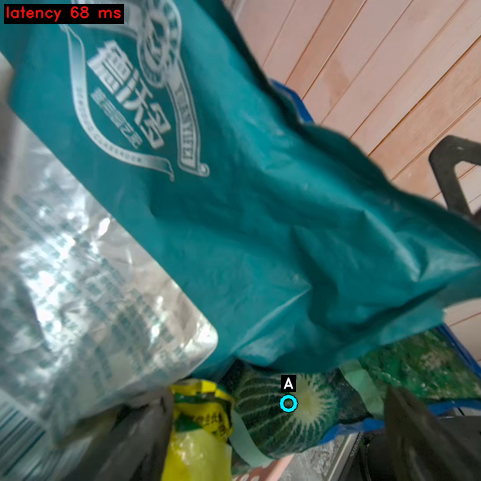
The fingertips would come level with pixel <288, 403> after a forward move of 35 mm.
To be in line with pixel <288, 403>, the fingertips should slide 5 mm to the right.
